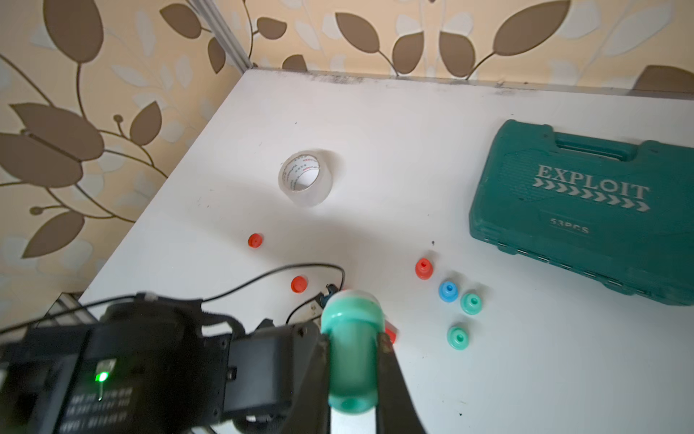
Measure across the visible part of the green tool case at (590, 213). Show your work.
Real size: about 18.6 cm
Edges: (579, 273), (604, 139)
Size in the image = sqrt((604 - 579)^2 + (273 - 139)^2) = 136 px
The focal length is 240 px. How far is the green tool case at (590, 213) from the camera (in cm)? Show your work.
Distance from the camera = focal length * real size / size in the image = 240 * 18.6 / 136 = 32.8 cm
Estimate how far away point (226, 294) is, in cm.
44.9
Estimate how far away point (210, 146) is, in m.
0.647
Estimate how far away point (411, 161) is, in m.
0.469
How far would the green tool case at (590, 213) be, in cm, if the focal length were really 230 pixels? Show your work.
Distance from the camera = focal length * real size / size in the image = 230 * 18.6 / 136 = 31.5 cm
